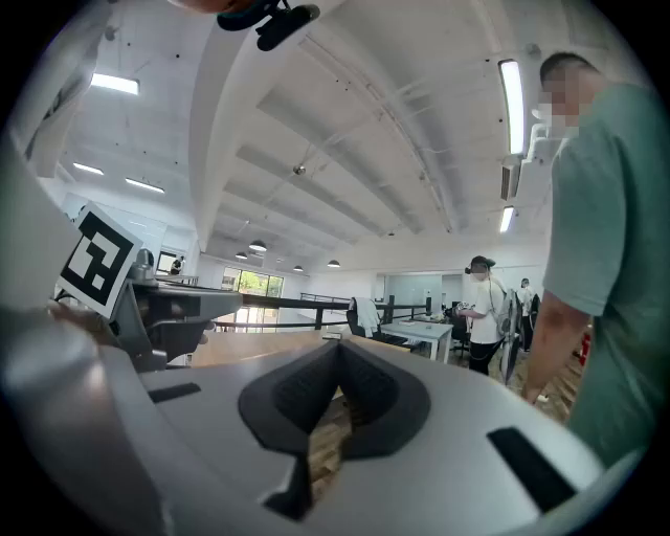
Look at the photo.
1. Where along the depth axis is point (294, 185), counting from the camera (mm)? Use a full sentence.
Point (294, 185) appears at a camera distance of 3273 mm.
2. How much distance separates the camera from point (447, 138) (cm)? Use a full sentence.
Point (447, 138) sits 159.7 cm from the camera.
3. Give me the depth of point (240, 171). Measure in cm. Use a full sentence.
From where the picture was taken, point (240, 171) is about 294.2 cm away.
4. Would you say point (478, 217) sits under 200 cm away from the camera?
No
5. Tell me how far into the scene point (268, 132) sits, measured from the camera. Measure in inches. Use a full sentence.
Point (268, 132) appears at a camera distance of 81.3 in.
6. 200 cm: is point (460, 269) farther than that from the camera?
Yes
